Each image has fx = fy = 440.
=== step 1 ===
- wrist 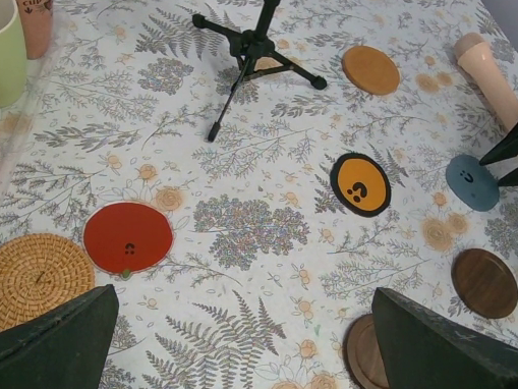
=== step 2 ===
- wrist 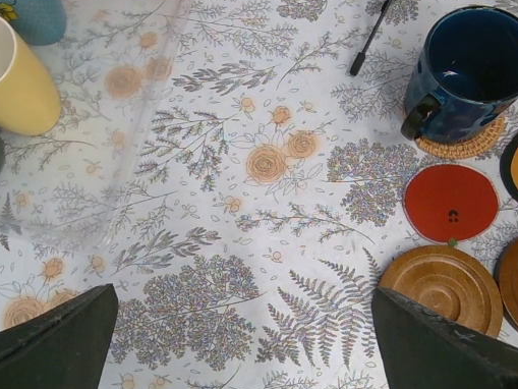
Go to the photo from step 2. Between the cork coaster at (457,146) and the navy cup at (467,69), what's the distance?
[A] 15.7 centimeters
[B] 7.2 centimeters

B

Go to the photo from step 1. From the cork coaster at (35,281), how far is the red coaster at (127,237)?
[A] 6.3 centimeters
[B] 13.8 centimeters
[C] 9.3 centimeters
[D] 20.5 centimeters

C

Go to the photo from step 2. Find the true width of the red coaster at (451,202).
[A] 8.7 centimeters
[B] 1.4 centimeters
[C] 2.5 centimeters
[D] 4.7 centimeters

A

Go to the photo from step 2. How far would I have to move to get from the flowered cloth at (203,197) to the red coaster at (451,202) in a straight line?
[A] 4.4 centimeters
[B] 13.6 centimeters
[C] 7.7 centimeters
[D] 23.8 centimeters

D

